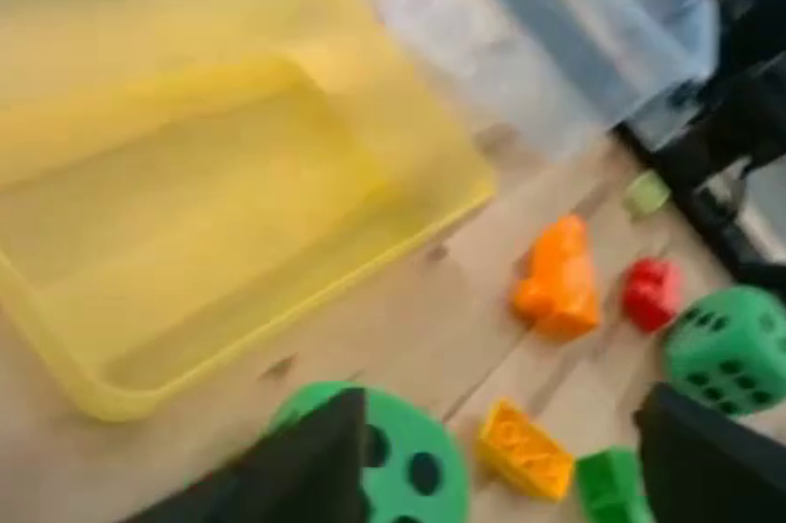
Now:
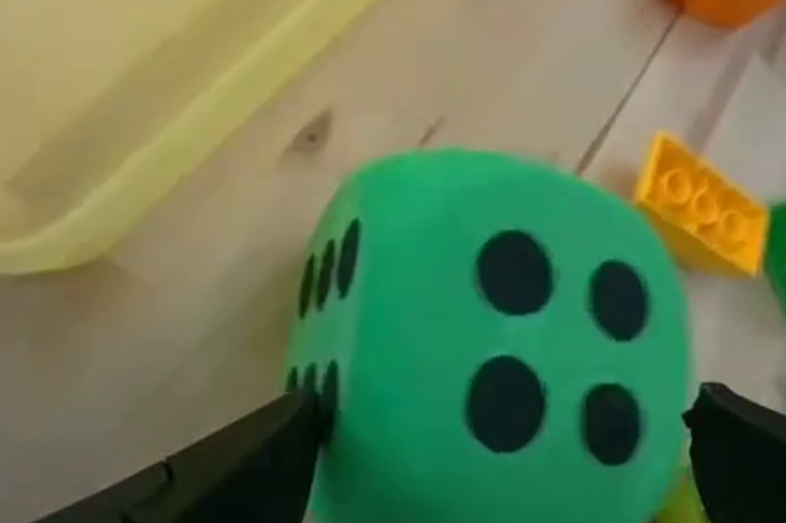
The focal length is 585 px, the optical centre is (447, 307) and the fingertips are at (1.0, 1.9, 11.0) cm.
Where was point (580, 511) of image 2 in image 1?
out of view
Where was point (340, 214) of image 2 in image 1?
[287, 408]
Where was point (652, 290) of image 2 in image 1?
[445, 472]
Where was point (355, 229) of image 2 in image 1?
[295, 413]
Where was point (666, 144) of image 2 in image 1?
[503, 405]
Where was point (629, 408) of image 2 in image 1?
out of view
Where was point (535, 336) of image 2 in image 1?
[372, 481]
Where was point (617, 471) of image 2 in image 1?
out of view
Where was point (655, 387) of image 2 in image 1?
out of view
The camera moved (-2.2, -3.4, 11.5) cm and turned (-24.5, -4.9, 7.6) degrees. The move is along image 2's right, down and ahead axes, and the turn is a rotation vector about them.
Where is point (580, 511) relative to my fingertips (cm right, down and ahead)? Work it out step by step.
In image 1: out of view, so can't triangulate
Depth: about 10.9 cm
Right of the camera = (x - centre x) * depth / focal length = (580 - 447) * 10.9 / 585 = 2.5 cm
Down from the camera = (y - centre y) * depth / focal length = (511 - 307) * 10.9 / 585 = 3.8 cm
From the fingertips = (right, down, depth) - fingertips = (2.5, 3.8, 10.9) - (1.0, 1.9, 11.0) = (1.5, 1.9, -0.1) cm
If I closed now, would that point be between the fingertips? maybe
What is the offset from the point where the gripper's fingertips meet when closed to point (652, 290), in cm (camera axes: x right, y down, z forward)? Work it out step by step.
In image 1: (445, 472)
Lens distortion: small
With the camera's turn undone = (445, 472) rotated by (24.5, 4.9, -7.6) degrees = (500, 213)
Shift in x = 500 - 652 = -152 px
Pixels from centre = 500 - 447 = 53 px
Depth = (focal length * move right - pixels from centre * move ahead) / shift = (585 * (-2.2) - 53 * 11.5) / (-152) = (-1287 - 609.5) / (-152) = -1896.5 / (-152) = 12.5 cm
Right of the camera = (x - centre x) * depth / focal length = (652 - 447) * 12.5 / 585 = 4.4 cm
Down from the camera = (y - centre y) * depth / focal length = (290 - 307) * 12.5 / 585 = -0.4 cm
From the fingertips = (right, down, depth) - fingertips = (4.4, -0.4, 12.5) - (1.0, 1.9, 11.0) = (3.4, -2.3, 1.5) cm
If I closed now, would that point be between the fingertips? no
